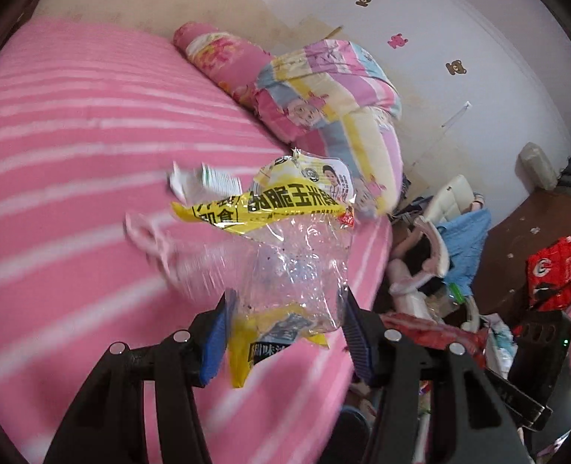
Input: How far does the camera sit from the spot at pixel <376, 175>? In cm, please. Roughly is fine.
Output: 58
Input: How far does the camera sit from the spot at pixel <437, 319>? In cm, please. Roughly is fine.
Output: 90
Input: How far does the camera sit from the spot at pixel <112, 318>? In cm, please. Roughly is fine.
Output: 14
Input: How far does the camera sit from the spot at pixel <114, 156>? In cm, please. Roughly is fine.
Output: 23
Input: How far does the camera sit from the spot at pixel <364, 347>? In cm, please. Roughly is fine.
Output: 7
